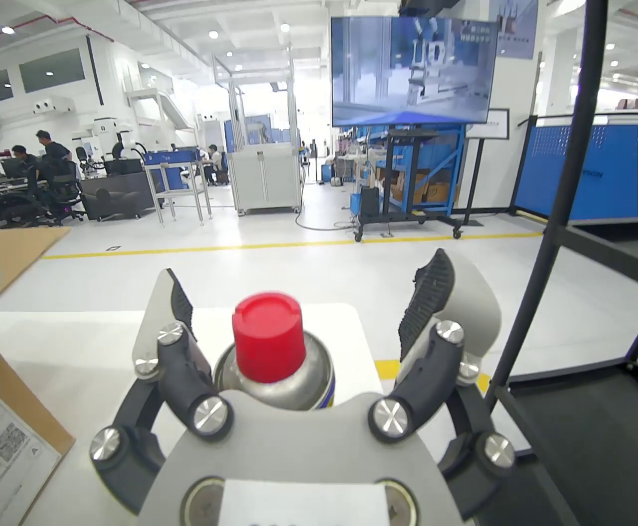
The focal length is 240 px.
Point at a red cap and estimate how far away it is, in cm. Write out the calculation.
Pixel: (266, 322)
Opposite edges: (263, 293), (274, 381)
Apparent span = √((274 - 263)² + (381 - 293)²) = 89 px
Actual span ≈ 4.2 cm
Distance from the camera = focal length × actual span / apparent span = 240 × 4.2 / 89 = 11.3 cm
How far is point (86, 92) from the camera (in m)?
4.11
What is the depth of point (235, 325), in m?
0.11
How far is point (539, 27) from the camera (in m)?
2.07
